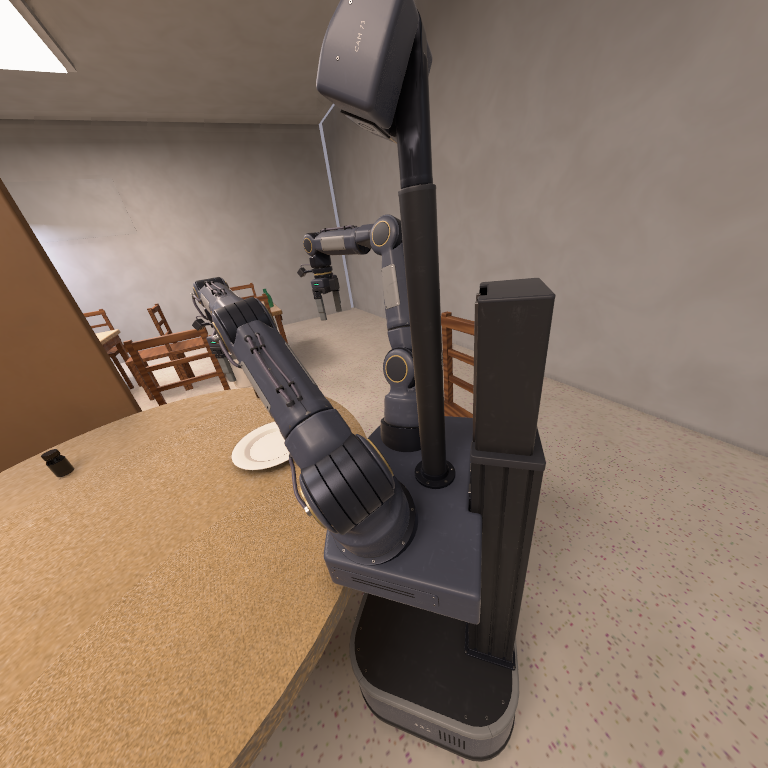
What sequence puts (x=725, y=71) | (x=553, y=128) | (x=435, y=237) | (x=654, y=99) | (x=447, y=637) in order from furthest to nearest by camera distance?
(x=553, y=128), (x=654, y=99), (x=725, y=71), (x=447, y=637), (x=435, y=237)

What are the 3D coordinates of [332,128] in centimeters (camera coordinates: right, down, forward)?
(-86.2, -427.5, 475.7)

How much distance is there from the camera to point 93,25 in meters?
2.367

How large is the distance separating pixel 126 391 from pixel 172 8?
3279mm

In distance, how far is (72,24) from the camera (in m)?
2.331

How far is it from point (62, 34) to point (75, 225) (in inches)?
95.35

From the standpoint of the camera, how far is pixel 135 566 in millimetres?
631

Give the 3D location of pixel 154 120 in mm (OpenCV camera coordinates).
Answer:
(-3231, -3709, 4002)

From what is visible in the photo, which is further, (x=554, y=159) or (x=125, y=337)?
(x=125, y=337)

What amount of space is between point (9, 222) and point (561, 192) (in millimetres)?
2900

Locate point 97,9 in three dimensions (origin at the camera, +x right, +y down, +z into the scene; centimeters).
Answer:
(-224.9, -294.0, 223.2)

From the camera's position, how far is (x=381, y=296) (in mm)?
5087

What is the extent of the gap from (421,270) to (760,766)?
1494 mm

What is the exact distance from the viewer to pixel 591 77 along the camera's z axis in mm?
1697

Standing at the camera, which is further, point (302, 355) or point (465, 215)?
point (302, 355)

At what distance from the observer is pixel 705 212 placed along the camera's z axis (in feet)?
4.821

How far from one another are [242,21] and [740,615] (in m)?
5.003

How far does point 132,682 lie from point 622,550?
1.637 metres

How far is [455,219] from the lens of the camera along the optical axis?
9.797 ft

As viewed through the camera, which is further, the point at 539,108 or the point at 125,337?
the point at 125,337

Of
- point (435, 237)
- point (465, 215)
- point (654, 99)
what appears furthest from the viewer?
point (465, 215)

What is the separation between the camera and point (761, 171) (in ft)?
4.223

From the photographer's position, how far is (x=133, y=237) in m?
4.351
